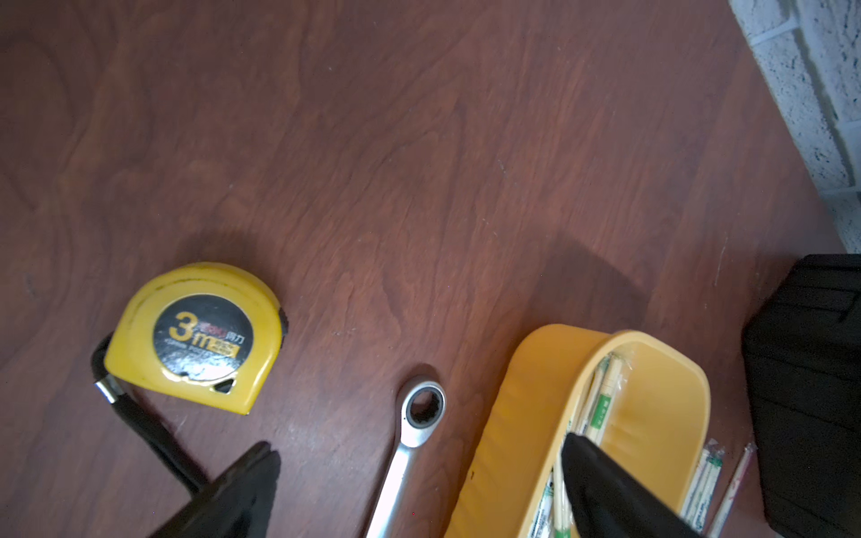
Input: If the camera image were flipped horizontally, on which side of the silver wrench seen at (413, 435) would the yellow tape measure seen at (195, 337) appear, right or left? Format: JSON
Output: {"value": "right"}
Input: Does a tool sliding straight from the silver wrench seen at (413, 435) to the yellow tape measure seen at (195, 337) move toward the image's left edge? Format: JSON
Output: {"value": "yes"}
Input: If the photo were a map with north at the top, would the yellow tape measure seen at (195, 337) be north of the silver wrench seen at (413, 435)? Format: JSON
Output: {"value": "yes"}
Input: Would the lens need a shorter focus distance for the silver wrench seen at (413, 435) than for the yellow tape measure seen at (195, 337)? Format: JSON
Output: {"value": "no"}
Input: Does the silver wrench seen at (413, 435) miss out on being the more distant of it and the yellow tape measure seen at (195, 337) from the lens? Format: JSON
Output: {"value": "no"}
